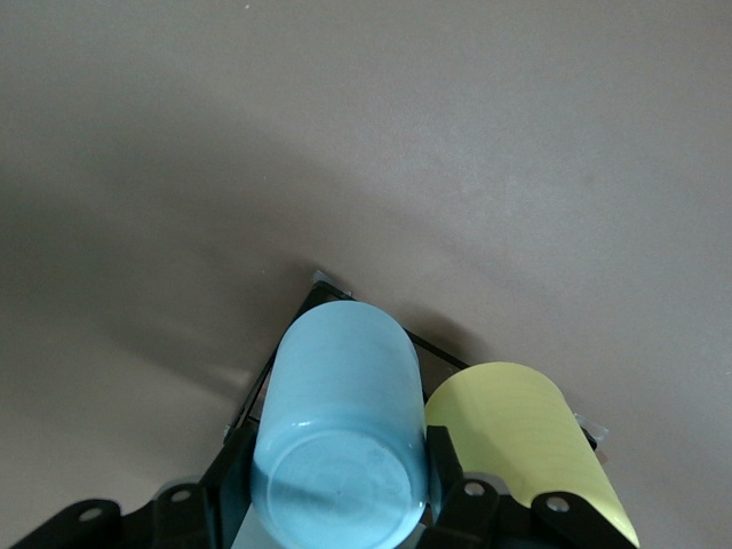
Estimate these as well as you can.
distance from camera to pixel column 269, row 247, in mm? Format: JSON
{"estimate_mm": 280}
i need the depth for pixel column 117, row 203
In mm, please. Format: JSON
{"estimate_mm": 270}
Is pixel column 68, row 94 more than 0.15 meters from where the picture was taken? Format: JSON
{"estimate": true}
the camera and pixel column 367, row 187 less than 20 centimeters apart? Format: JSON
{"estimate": false}
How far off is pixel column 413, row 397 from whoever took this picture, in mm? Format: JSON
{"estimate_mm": 157}
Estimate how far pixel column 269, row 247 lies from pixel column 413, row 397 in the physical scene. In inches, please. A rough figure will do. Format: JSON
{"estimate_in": 6}
